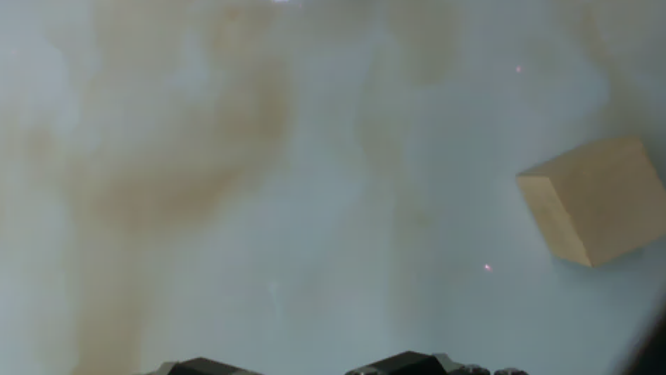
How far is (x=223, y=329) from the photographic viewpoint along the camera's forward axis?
421 millimetres

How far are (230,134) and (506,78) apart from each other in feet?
0.618

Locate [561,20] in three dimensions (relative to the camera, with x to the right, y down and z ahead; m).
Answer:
(0.152, -0.112, 0.431)

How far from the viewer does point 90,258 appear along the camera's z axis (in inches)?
16.43

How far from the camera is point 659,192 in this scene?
0.372m

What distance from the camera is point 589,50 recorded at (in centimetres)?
43.1

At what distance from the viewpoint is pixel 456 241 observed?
428 millimetres

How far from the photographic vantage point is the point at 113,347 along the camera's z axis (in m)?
0.418

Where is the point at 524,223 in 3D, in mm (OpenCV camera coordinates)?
(128, 24, 429)

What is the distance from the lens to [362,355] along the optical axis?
0.425m

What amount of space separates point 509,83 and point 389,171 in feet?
0.325

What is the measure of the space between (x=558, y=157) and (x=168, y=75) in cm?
26.5

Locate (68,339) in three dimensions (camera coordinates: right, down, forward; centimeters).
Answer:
(-17.4, 10.0, 41.7)

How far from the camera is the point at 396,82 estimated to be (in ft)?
1.397

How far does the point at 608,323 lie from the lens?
432 millimetres

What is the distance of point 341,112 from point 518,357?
0.202 m

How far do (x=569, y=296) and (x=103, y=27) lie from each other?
0.357 metres

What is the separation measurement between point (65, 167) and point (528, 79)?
12.32 inches
